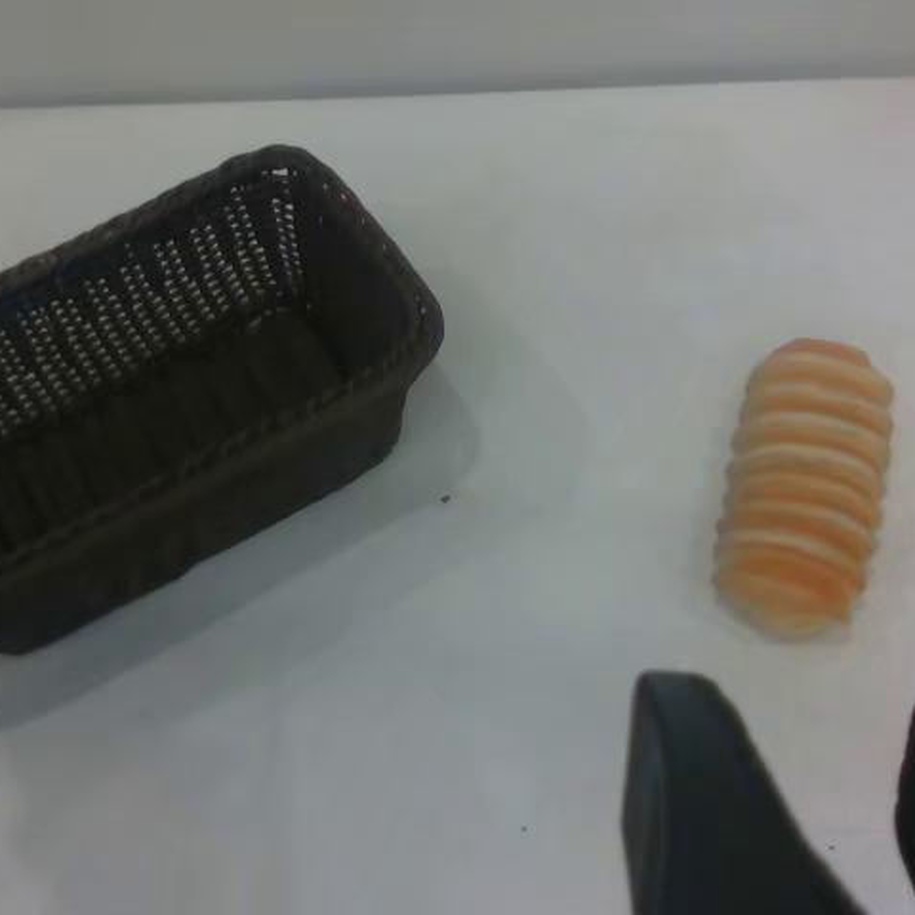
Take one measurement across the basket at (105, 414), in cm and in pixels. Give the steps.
True size ≈ 17.3 cm
Edges: (36, 256), (193, 564)
Size in pixels = √((193 - 36)² + (564 - 256)²) = 346 px
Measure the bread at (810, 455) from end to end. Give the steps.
True size ≈ 13.7 cm
Edges: (779, 633), (831, 342)
Size in pixels = √((831 - 779)² + (633 - 342)²) = 296 px
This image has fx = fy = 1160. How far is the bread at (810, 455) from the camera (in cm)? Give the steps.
Depth = focal length · true size / size in pixels = 1160 · 13.7 / 296 = 53.7 cm
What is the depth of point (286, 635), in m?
0.56
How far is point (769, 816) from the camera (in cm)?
9.6
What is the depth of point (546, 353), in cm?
62.2
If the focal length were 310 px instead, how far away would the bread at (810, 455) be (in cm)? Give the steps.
Depth = focal length · true size / size in pixels = 310 · 13.7 / 296 = 14.3 cm
